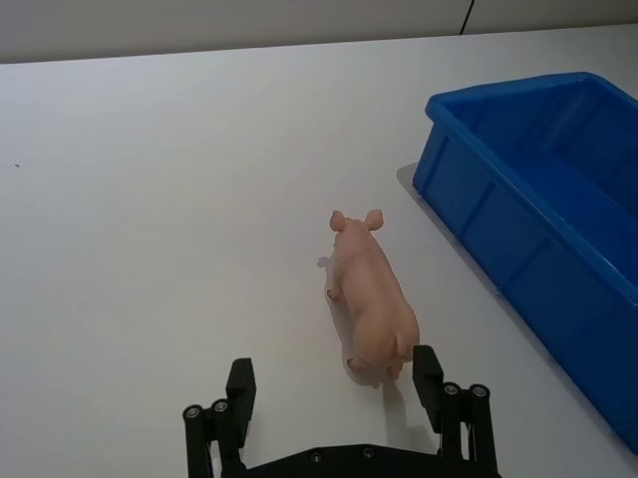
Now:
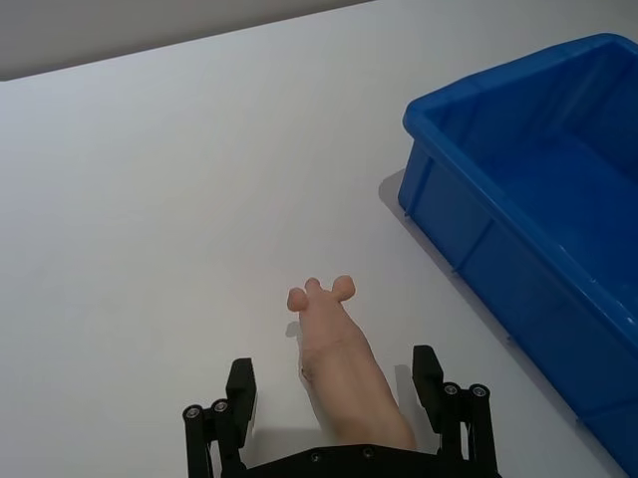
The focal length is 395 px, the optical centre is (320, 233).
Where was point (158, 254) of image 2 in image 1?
[215, 195]
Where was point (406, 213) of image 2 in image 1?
[418, 192]
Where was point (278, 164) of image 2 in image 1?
[316, 145]
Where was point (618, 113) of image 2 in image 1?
[596, 136]
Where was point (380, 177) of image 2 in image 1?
[399, 165]
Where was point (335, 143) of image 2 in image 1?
[363, 136]
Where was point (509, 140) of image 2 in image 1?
[507, 149]
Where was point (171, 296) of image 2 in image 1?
[225, 226]
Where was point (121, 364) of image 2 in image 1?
[182, 269]
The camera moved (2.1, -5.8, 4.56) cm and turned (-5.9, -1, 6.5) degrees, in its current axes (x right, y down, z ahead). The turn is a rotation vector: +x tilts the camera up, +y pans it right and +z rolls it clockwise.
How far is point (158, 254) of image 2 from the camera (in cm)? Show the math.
In image 1: (215, 195)
Lens distortion: small
Without the rotation = (215, 195) rotated by (5.9, 1, -6.5) degrees = (215, 166)
Parallax in y = 166 − 254 = -88 px
Pixels from centre = 166 − 233 = -67 px
Depth = (focal length × move down − pixels from centre × move ahead) / parallax = (395 × (-5.8) − (-67) × 4.56) / (-88) = (-2291 − (-305.52)) / (-88) = -1985.48 / (-88) = 22.6 cm
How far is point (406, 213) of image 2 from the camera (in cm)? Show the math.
In image 1: (418, 192)
Lens distortion: small
Without the rotation = (418, 192) rotated by (5.9, 1, -6.5) degrees = (419, 139)
Parallax in y = 139 − 213 = -74 px
Pixels from centre = 139 − 233 = -94 px
Depth = (focal length × move down − pixels from centre × move ahead) / parallax = (395 × (-5.8) − (-94) × 4.56) / (-74) = (-2291 − (-428.64)) / (-74) = -1862.36 / (-74) = 25.2 cm
